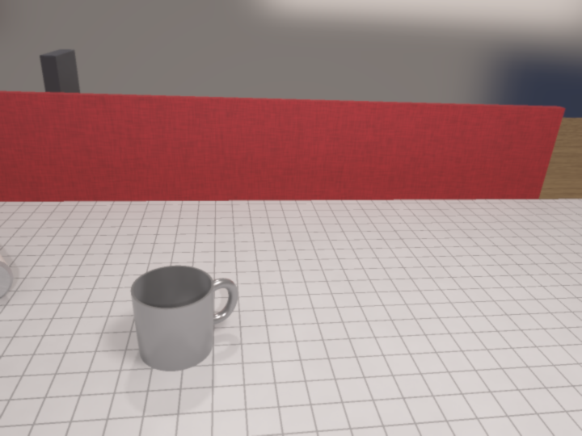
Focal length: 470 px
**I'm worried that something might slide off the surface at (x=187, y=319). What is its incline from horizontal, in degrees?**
89 deg

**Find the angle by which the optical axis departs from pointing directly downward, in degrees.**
66 deg

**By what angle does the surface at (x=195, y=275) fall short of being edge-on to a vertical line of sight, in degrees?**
1 deg

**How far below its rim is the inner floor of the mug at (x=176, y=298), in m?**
0.065 m

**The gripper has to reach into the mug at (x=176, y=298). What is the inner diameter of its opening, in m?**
0.069 m

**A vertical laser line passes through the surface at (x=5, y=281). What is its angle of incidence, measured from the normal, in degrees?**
89 deg

